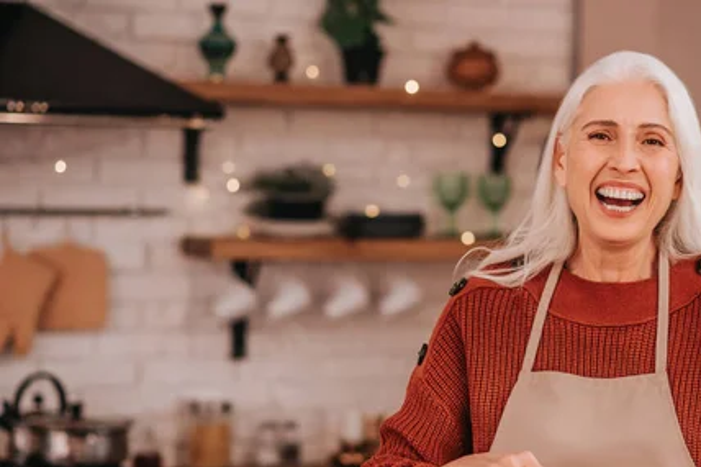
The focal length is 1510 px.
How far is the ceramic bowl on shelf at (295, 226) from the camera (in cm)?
460.5
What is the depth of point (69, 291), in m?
4.582
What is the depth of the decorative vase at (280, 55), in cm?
468.0
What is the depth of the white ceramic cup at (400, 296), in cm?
483.6
